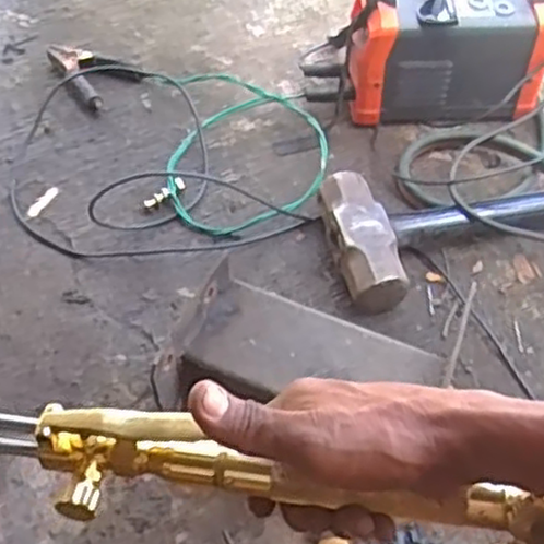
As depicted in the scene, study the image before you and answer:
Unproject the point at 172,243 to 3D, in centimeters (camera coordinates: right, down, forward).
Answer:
(-11.3, -3.4, 91.5)

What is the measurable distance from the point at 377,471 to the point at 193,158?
2.157 ft

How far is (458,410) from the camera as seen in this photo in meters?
0.362

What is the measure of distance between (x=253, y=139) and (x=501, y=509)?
26.57 inches

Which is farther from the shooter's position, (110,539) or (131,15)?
(131,15)

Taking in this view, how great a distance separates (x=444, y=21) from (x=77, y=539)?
0.651m

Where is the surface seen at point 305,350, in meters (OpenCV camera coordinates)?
(0.031, 0.069, 0.714)

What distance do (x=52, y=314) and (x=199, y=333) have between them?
0.212 meters

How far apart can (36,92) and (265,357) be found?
0.557 meters

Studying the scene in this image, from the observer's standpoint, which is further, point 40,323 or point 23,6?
point 23,6

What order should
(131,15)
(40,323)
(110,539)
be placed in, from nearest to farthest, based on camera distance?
(110,539), (40,323), (131,15)

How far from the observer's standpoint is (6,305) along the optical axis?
869 mm

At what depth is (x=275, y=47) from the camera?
1.093 metres

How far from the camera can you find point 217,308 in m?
0.748

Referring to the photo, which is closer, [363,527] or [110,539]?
[363,527]

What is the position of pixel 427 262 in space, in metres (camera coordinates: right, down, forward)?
(0.176, -0.011, 0.880)

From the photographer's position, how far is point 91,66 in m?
1.044

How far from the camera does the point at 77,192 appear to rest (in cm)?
95.7

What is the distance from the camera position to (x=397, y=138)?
987mm

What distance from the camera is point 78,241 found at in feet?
2.991

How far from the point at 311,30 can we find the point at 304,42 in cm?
3.1

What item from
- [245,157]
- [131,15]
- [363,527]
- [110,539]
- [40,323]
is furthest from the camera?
[131,15]

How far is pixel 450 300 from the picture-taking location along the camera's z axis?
848 mm
